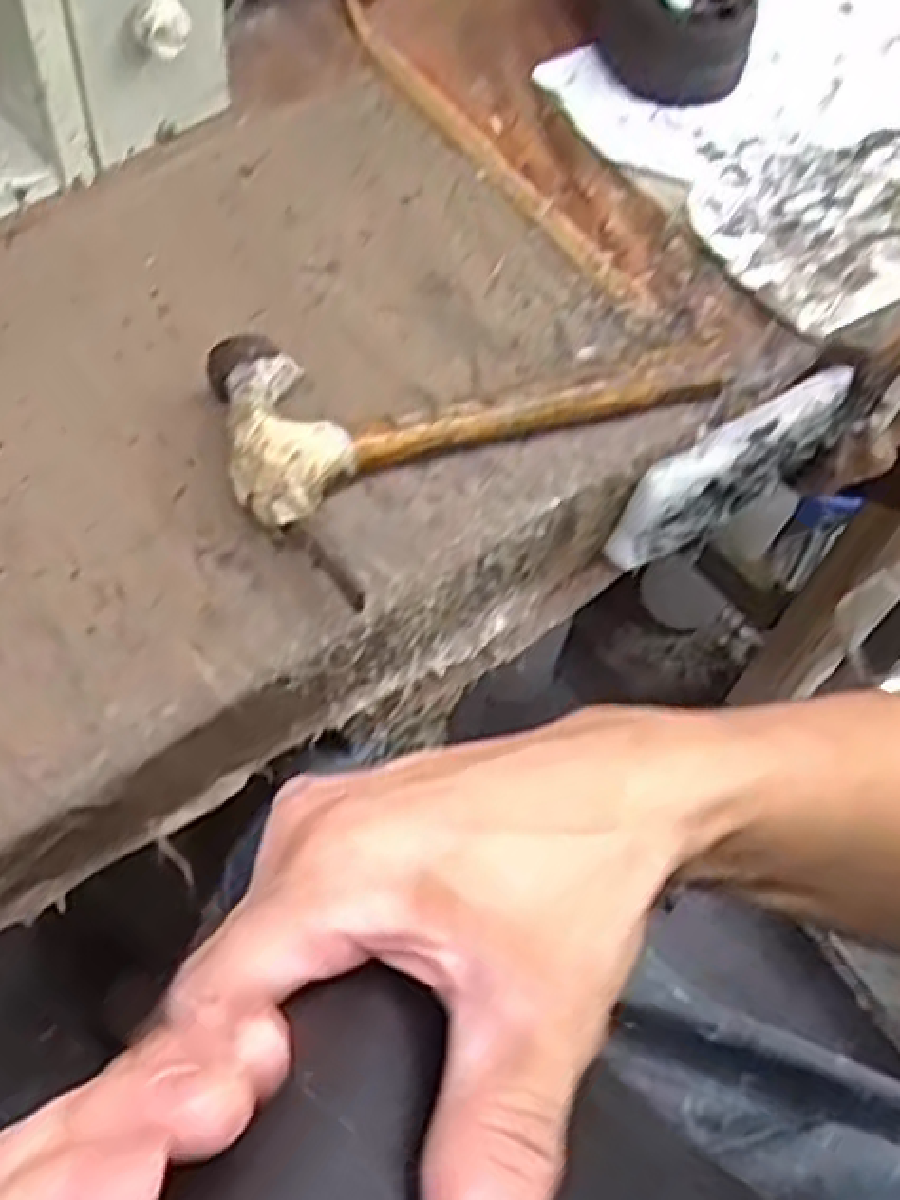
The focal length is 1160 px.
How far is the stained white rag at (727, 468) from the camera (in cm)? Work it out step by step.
Edge pixels: (602, 556), (853, 376)
Physical size ≈ 15.6 cm
Size in the image = √((853 − 602)² + (556 − 376)²) = 309 px
Depth = focal length × physical size ÷ size in the image = 1160 × 15.6 ÷ 309 = 58.6 cm
